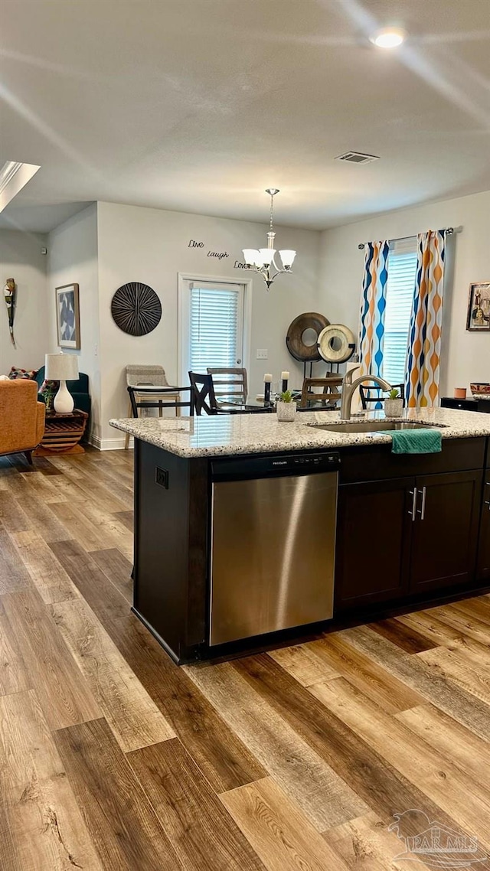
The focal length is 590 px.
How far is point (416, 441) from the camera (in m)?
2.74
